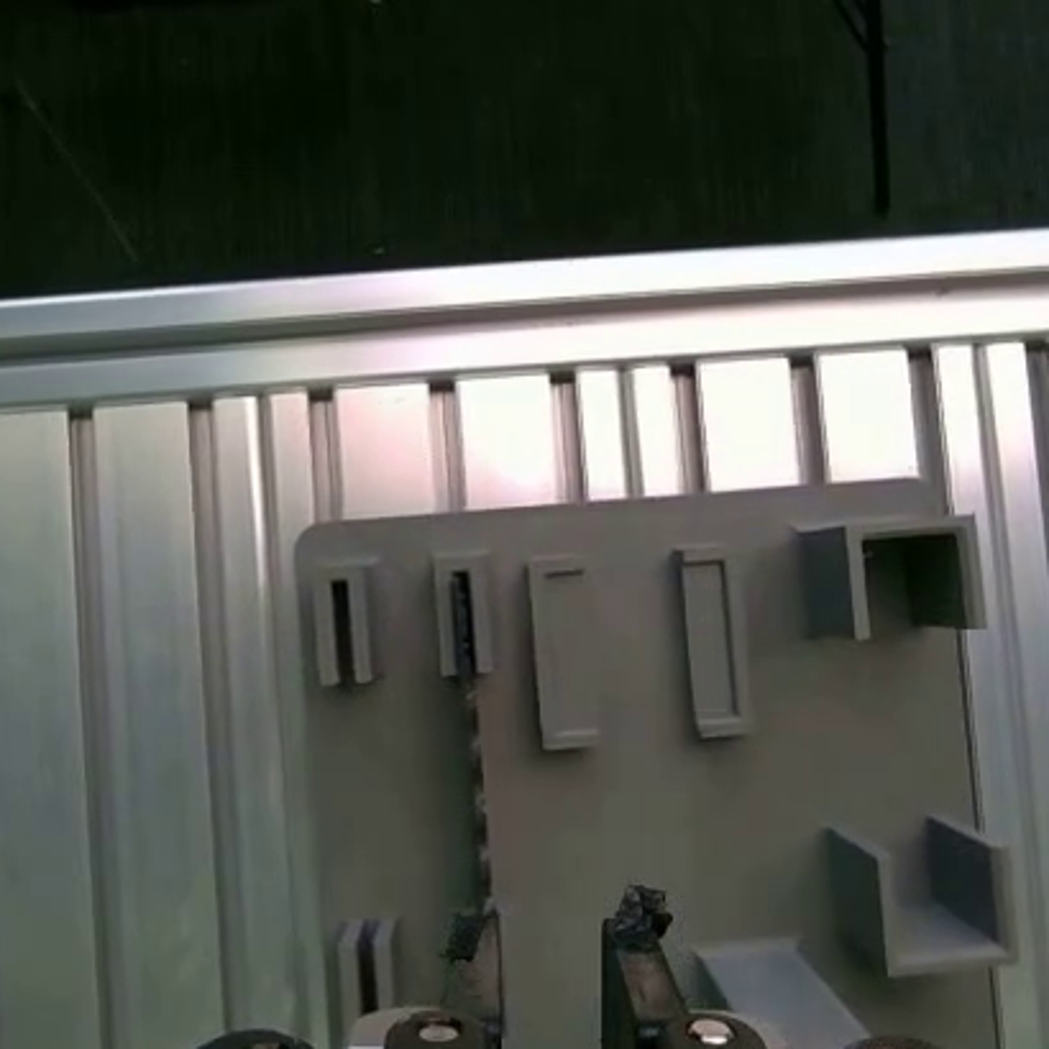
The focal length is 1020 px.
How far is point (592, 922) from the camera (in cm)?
31.7
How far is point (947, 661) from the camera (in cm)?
32.3
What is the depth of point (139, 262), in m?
1.140
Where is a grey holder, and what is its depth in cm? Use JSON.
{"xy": [937, 930], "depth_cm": 29.4}
